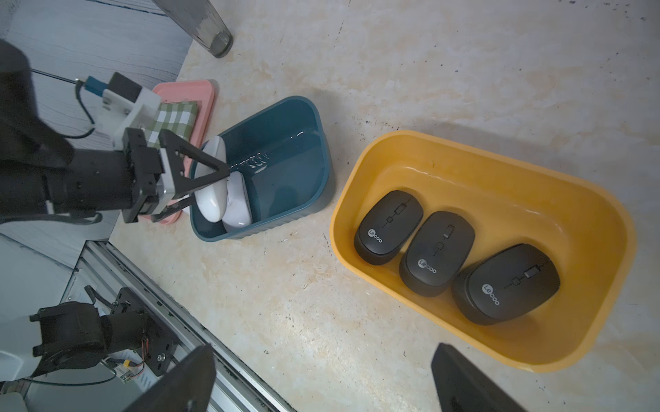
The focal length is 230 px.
Of the blue bin near [276, 143] and the yellow bin near [521, 202], the one the claw is nearest to is the yellow bin.
